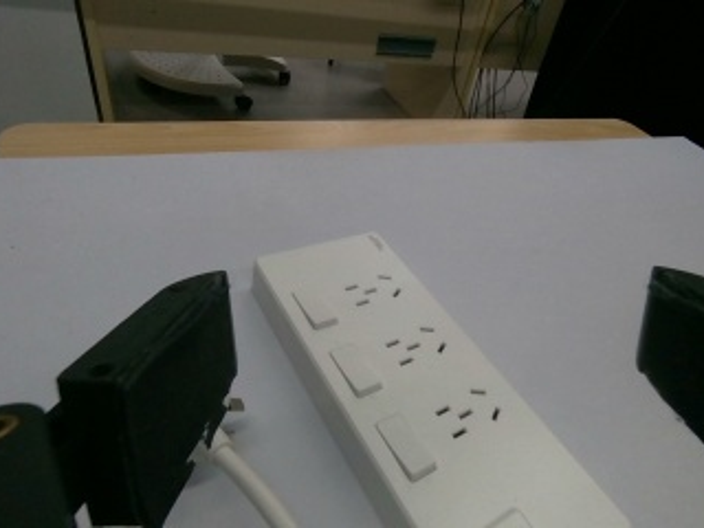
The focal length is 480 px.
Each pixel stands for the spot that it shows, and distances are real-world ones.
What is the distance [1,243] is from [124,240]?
0.07 meters

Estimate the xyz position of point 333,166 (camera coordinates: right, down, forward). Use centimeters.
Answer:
(-1.6, -8.7, 42.5)

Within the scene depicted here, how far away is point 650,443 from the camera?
0.832 feet

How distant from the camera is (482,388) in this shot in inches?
9.25

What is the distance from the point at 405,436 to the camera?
207mm

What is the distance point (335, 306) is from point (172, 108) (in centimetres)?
171.2

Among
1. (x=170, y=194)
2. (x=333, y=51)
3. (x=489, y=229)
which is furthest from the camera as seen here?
(x=333, y=51)

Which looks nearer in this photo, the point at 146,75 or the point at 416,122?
the point at 416,122

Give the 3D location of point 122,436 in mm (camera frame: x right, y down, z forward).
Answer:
(-30, 22, 64)

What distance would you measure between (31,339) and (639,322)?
37.6cm

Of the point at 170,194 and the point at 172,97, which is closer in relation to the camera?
the point at 170,194

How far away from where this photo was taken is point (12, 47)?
3.971ft

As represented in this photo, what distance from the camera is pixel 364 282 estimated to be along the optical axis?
0.921 feet

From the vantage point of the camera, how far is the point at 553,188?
46.4 cm

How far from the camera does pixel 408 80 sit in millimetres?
1995

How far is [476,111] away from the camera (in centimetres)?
177.4

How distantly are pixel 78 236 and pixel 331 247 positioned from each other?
0.518 feet

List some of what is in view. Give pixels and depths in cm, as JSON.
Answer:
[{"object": "power strip", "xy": [414, 386], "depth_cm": 23.1}]
